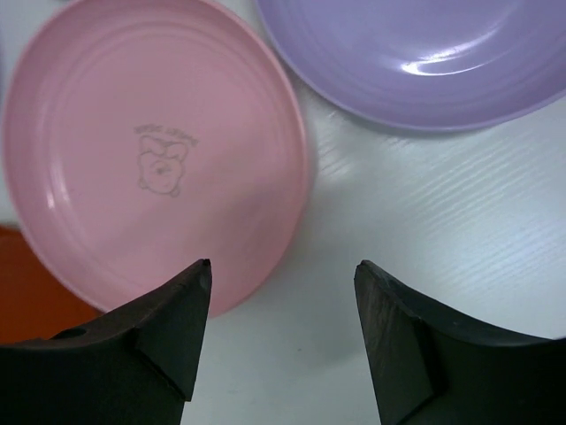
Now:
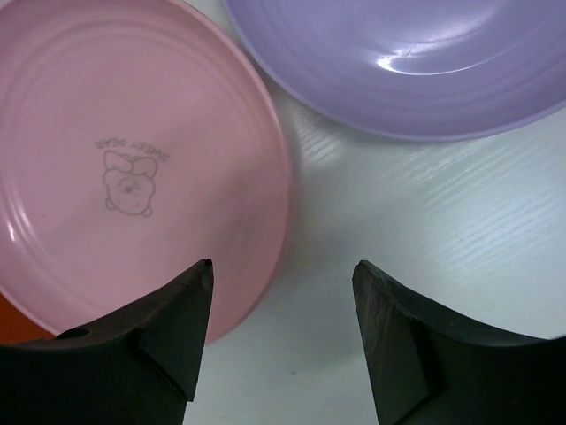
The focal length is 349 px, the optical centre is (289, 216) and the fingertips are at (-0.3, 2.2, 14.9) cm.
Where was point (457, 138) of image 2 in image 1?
[462, 128]
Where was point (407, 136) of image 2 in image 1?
[414, 126]
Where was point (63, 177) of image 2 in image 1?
[102, 158]
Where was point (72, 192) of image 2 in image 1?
[109, 171]
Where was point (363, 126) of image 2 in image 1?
[378, 118]
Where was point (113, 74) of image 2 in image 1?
[155, 69]
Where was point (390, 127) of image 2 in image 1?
[403, 120]
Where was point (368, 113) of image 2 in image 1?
[384, 108]
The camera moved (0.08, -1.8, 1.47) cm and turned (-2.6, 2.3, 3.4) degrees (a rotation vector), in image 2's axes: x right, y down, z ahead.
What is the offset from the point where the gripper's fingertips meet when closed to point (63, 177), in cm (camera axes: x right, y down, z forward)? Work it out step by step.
Same point in image 1: (102, 158)
Lens distortion: small
Without the rotation = (102, 158) rotated by (2.6, -2.3, -3.4) degrees = (78, 152)
Shift in y = 152 − 177 = -25 px
Pixels from centre = 152 − 216 = -64 px
Depth = (focal length × move down − pixels from centre × move ahead) / shift = (349 × (-1.8) − (-64) × 1.47) / (-25) = (-628.2 − (-94.08)) / (-25) = -534.12 / (-25) = 21.4 cm
Right of the camera ≈ -14.1 cm
Down from the camera ≈ -2.4 cm
From the fingertips = (right, down, depth) − fingertips = (-14.1, -2.4, 21.4) − (-0.3, 2.2, 14.9) = (-13.8, -4.6, 6.5) cm
Between the fingers? no
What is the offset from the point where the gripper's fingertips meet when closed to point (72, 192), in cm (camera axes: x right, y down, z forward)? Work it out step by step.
Same point in image 1: (109, 171)
Lens distortion: small
Without the rotation = (109, 171) rotated by (2.6, -2.3, -3.4) degrees = (87, 165)
Shift in y = 165 − 192 = -27 px
Pixels from centre = 165 − 216 = -51 px
Depth = (focal length × move down − pixels from centre × move ahead) / shift = (349 × (-1.8) − (-51) × 1.47) / (-27) = (-628.2 − (-74.97)) / (-27) = -553.23 / (-27) = 20.5 cm
Right of the camera ≈ -12.9 cm
Down from the camera ≈ -1.4 cm
From the fingertips = (right, down, depth) − fingertips = (-12.9, -1.4, 20.5) − (-0.3, 2.2, 14.9) = (-12.6, -3.6, 5.6) cm
Between the fingers? no
